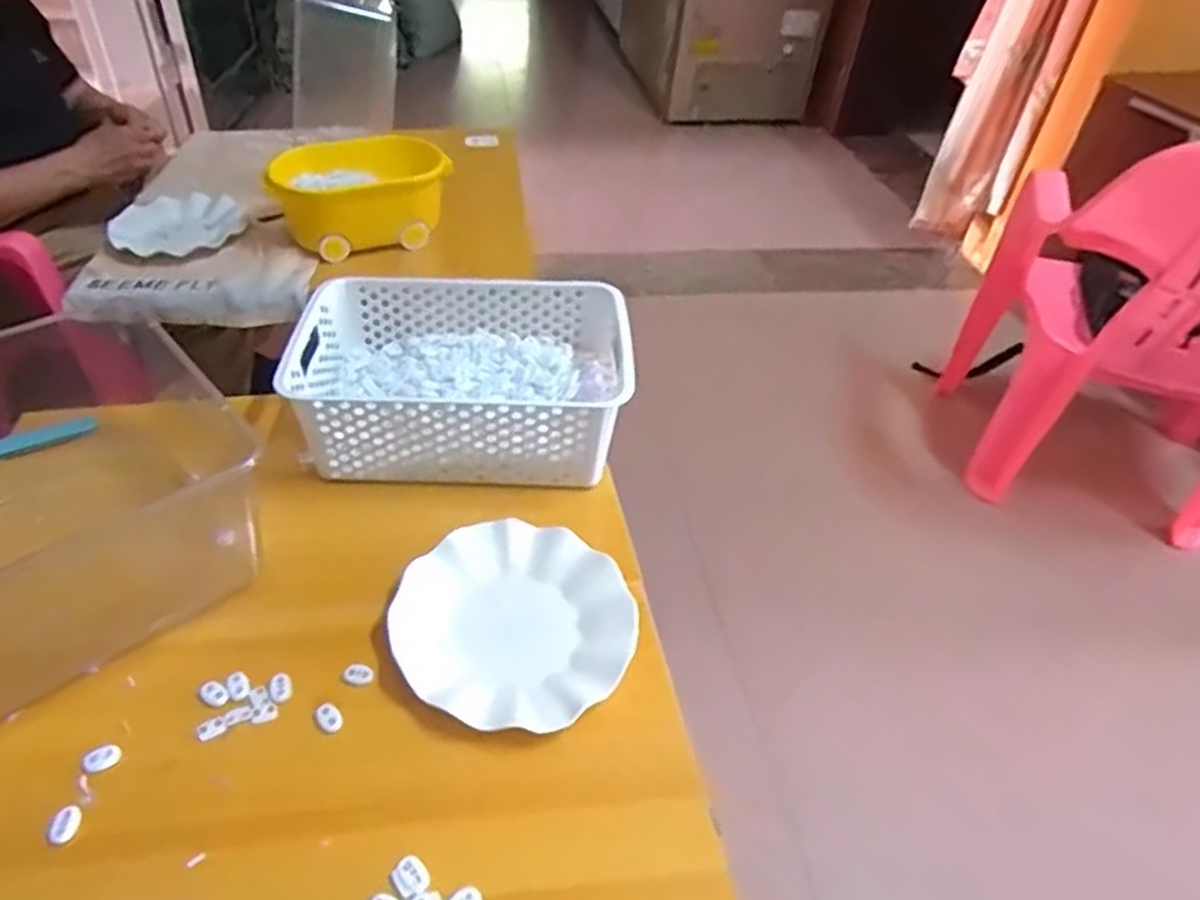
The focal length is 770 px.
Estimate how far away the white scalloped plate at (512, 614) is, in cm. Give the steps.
Endpoints: (384, 626), (639, 626)
Physical size ~ 19.5 cm
Apparent size = 639 - 384 = 255 px
Distance from the camera = focal length * physical size / apparent size = 770 * 19.5 / 255 = 58.9 cm
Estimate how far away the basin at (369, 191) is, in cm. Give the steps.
Endpoints: (266, 191), (451, 160)
Physical size ~ 26.3 cm
Apparent size = sqrt((451 - 266)**2 + (191 - 160)**2) = 188 px
Distance from the camera = focal length * physical size / apparent size = 770 * 26.3 / 188 = 107.7 cm
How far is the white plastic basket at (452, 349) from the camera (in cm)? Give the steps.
Endpoints: (275, 374), (635, 387)
Physical size ~ 34.9 cm
Apparent size = sqrt((635 - 275)**2 + (387 - 374)**2) = 360 px
Distance from the camera = focal length * physical size / apparent size = 770 * 34.9 / 360 = 74.6 cm
